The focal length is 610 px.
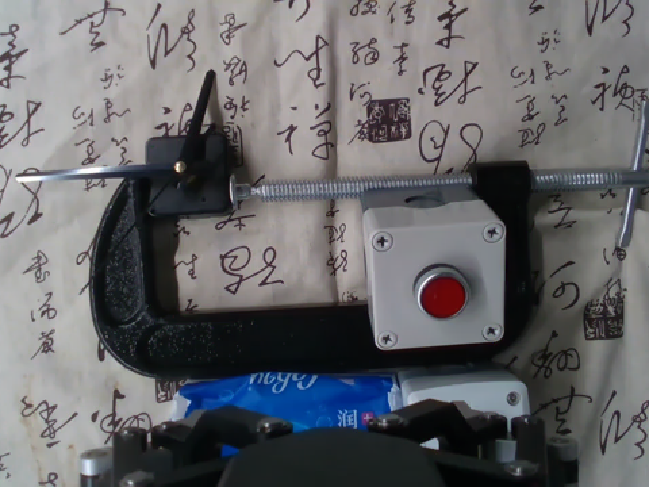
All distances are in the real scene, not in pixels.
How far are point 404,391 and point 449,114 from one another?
0.614ft

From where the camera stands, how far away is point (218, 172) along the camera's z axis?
1.310 feet

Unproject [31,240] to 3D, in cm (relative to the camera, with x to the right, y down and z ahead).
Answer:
(-19.7, -0.2, 41.9)

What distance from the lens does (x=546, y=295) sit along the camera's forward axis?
41.5 centimetres

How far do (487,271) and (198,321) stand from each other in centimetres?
19.0

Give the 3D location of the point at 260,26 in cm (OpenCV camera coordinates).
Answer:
(-4.4, -14.8, 41.8)

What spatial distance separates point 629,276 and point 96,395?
370mm

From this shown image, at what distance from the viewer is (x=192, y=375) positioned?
40.1 cm

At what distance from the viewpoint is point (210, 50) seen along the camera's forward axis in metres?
0.419

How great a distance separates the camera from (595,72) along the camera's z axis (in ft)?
1.354

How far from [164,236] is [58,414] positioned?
139mm

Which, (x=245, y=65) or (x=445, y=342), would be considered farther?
(x=245, y=65)

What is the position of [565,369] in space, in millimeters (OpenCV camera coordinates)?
(165, 86, 415)

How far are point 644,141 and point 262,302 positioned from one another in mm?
276

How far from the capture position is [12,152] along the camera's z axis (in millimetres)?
420

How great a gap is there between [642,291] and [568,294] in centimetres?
5.1

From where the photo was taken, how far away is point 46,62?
419 mm

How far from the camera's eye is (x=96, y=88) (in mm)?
419

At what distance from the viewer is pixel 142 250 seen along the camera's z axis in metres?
0.403

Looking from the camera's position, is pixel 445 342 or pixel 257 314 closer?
pixel 445 342
